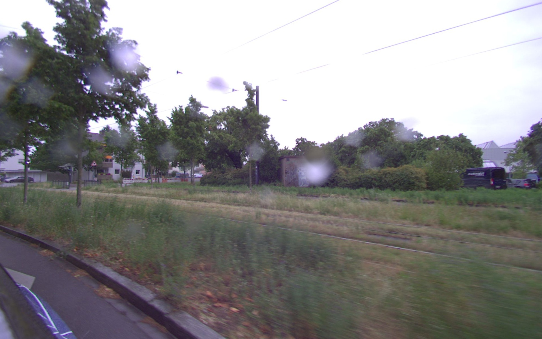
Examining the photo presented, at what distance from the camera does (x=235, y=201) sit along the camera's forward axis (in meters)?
15.4

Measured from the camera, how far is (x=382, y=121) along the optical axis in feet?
252

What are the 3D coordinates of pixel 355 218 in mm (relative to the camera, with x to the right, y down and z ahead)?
(3232, 1779, 10253)

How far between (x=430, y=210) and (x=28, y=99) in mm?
11573

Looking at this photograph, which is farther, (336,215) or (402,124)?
(402,124)

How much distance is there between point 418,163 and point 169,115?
21.6 metres

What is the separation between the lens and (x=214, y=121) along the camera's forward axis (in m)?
36.3

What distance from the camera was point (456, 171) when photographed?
2148cm

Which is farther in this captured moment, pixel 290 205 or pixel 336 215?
pixel 290 205

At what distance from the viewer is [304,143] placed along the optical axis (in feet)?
196

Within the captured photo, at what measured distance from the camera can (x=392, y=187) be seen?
22.5 m

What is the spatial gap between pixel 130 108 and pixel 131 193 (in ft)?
56.5

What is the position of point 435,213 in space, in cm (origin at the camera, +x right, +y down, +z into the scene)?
(575, 150, 960)

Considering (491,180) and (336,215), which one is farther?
(491,180)

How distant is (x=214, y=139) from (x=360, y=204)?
80.9 ft

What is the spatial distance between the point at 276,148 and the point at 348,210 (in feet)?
66.3

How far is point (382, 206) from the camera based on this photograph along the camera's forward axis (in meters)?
11.6

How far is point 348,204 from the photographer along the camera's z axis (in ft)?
40.3

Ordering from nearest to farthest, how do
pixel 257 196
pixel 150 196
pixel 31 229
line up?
pixel 31 229 < pixel 257 196 < pixel 150 196

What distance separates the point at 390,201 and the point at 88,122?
11896 millimetres

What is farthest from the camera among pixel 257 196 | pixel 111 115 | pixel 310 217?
pixel 257 196

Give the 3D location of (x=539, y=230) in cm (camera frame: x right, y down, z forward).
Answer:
(704, 156, 728)

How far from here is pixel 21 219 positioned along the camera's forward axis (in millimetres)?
8164
